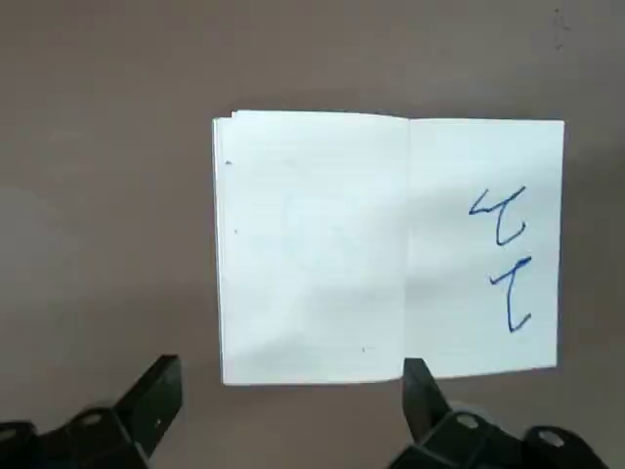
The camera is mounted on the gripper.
> What lateral correction lines the TCP up with the notebook at <383, 239> (cm)? Round it. Write numbers in words.
Right six centimetres
> hmm, the page at <484, 176>... left of my hand or right?
Right
> Is the thin blue stroke at <521, 263> left or right of the robot hand?
Right
> How far forward until the jaws are level with the page at <484, 176> (cm)? Round it. Write numbers in words.
Sixteen centimetres
> What's the remaining forward stroke to the thin blue stroke at <521, 263> (cm)? Round it. Write numbers in words.
Sixteen centimetres
> how far ahead of the gripper tips is the notebook at <383, 239> along its axis
Give it in cm. Round it. Write numbers in words.
Fifteen centimetres
